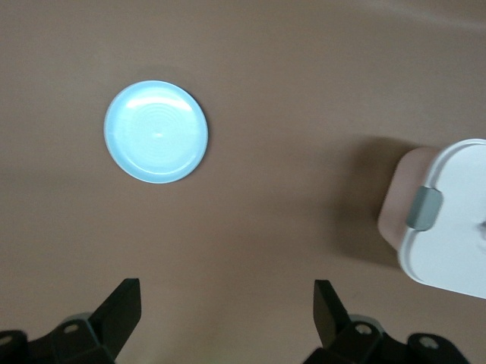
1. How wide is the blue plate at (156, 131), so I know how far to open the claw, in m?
0.19 m
